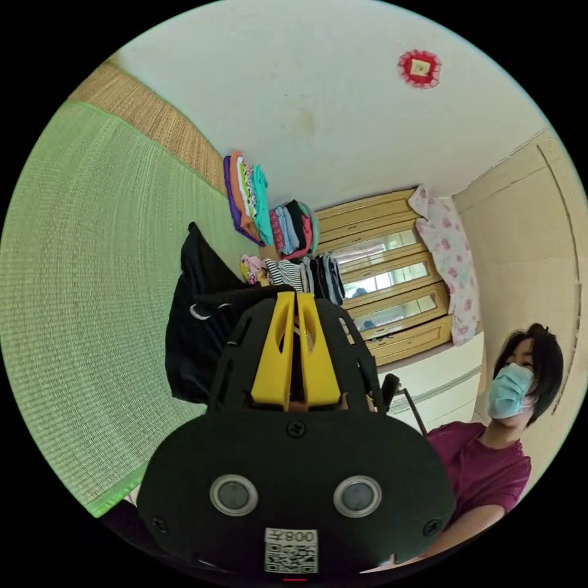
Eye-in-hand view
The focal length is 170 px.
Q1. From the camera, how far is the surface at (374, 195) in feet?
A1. 6.2

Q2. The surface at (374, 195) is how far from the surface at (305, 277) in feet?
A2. 5.1

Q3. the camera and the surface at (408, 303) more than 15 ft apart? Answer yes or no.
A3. No.

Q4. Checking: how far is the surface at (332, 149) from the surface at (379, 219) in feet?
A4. 3.8

